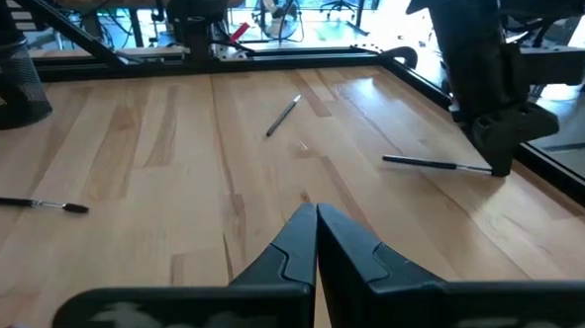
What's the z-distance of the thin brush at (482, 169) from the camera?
Maybe 0.377 metres.
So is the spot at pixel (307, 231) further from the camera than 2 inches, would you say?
yes
